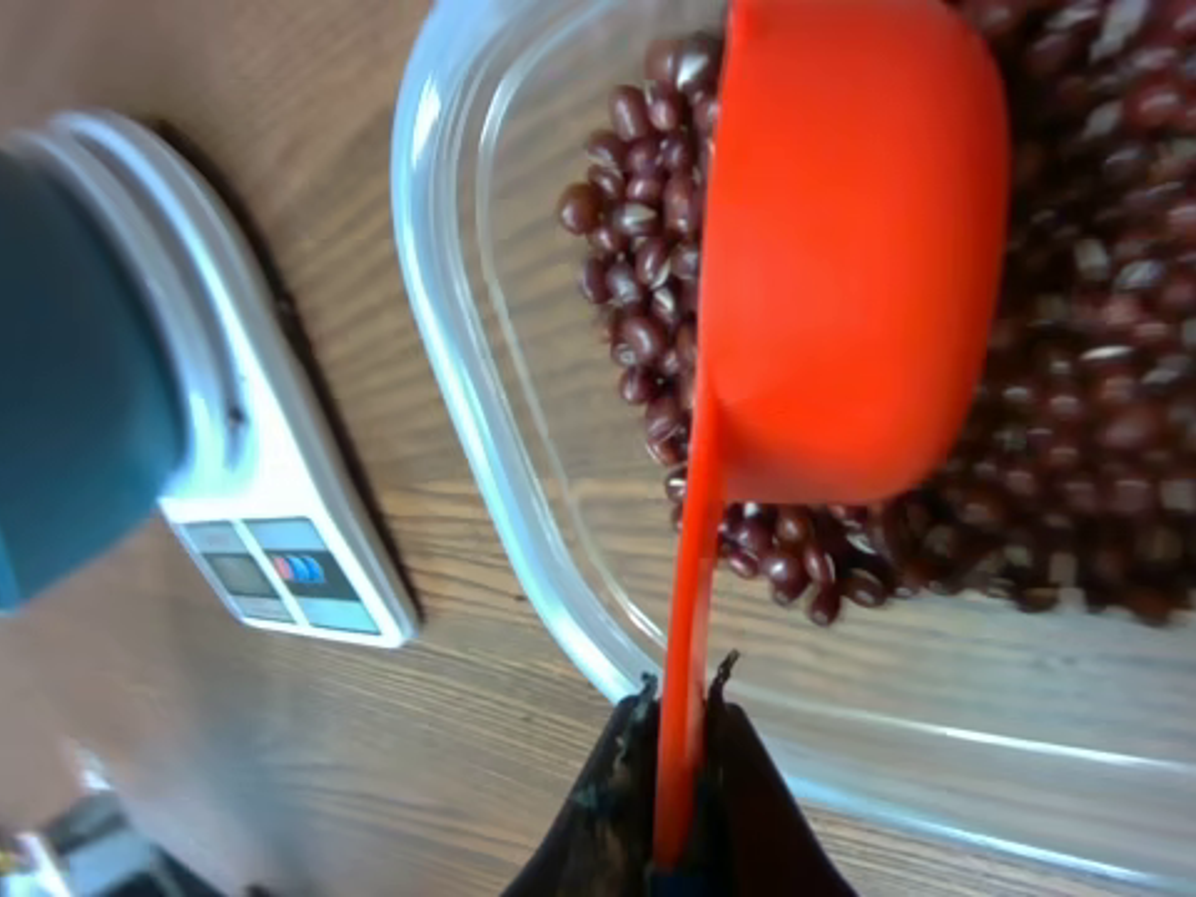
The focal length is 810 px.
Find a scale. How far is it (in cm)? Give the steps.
Pixel: (262, 502)
Endpoints: (86, 114), (323, 635)
Apparent size = √((323 - 86)² + (635 - 114)²) = 572 px
Actual size ≈ 21.3 cm
Distance = focal length · actual size / apparent size = 810 · 21.3 / 572 = 30.2 cm
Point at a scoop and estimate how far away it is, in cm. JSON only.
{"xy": [853, 237], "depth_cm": 8.9}
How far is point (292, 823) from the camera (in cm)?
54.1
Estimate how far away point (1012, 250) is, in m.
0.114
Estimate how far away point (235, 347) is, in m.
0.275
